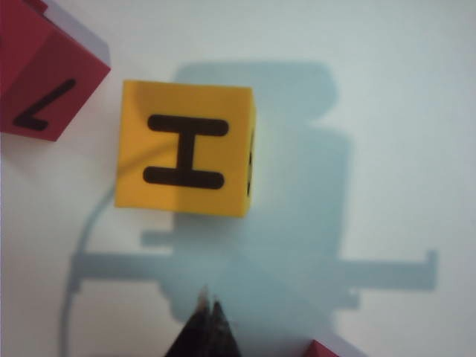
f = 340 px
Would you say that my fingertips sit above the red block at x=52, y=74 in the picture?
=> No.
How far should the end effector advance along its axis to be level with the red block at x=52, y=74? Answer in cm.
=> It's 9.0 centimeters.
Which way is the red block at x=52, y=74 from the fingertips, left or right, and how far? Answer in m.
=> Best guess: 0.078 meters left.
